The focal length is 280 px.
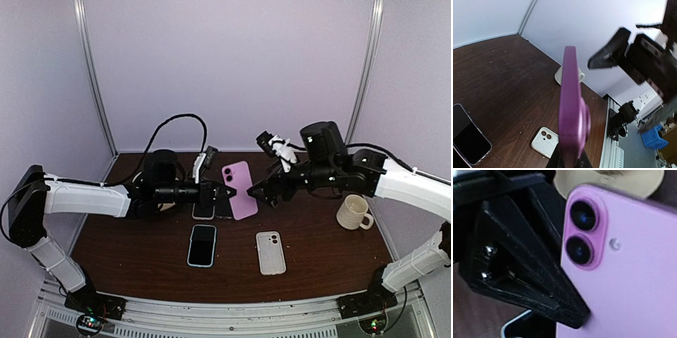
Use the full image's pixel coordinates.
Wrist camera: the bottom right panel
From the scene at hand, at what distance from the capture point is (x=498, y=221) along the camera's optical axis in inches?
5.45

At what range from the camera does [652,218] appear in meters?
0.11

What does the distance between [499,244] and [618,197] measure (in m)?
0.07

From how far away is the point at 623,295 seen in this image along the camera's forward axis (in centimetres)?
12.7

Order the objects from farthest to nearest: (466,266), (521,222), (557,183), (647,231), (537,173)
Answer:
(557,183)
(537,173)
(466,266)
(521,222)
(647,231)

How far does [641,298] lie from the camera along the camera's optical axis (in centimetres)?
12.1

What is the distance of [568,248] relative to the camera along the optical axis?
0.446 ft

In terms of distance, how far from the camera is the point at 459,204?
13.2 centimetres

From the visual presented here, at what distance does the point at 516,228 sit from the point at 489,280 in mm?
42

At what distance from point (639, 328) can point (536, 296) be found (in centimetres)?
6.0

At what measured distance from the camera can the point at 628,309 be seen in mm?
128

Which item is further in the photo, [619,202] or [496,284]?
[496,284]

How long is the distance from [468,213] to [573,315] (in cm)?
7.5

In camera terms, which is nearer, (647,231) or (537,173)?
(647,231)

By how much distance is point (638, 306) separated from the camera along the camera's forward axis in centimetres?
12.4

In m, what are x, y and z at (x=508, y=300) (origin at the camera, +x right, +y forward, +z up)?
(-0.034, 0.165, -0.027)

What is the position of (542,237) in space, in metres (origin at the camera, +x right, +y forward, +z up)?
(-0.012, 0.158, 0.009)
